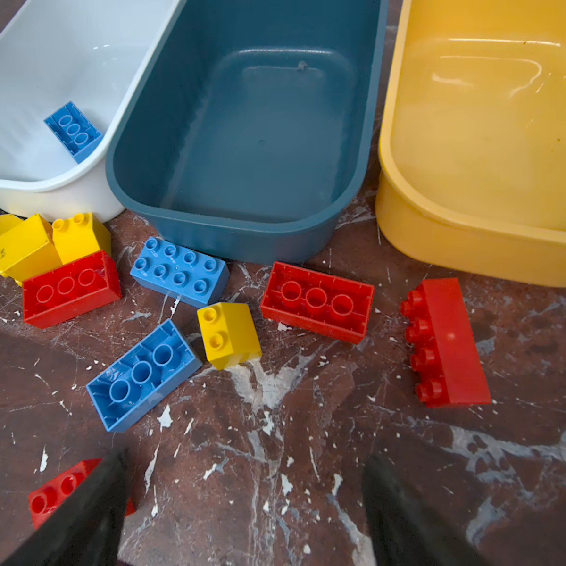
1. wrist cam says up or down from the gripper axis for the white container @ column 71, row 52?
Up.
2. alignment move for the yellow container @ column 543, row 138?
Right by 8.9 in; up by 2.9 in.
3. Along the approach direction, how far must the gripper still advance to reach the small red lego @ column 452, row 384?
2.4 in.
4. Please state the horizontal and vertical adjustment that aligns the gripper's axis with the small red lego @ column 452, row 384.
Right by 4.2 in; down by 1.0 in.
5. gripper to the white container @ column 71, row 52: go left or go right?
Left.
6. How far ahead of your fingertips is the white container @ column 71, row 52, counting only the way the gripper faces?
13.8 in.
